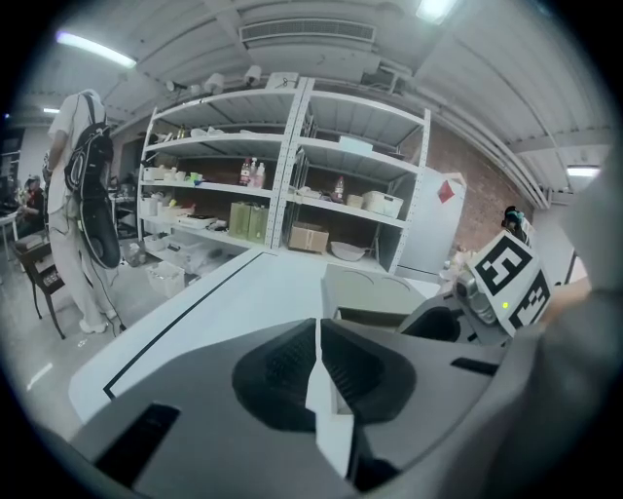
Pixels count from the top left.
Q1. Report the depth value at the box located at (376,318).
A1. Roughly 24.3cm.

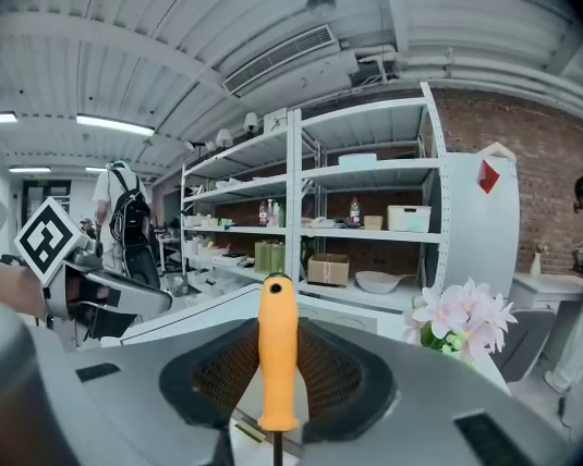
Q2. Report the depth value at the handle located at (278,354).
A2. Roughly 9.1cm.

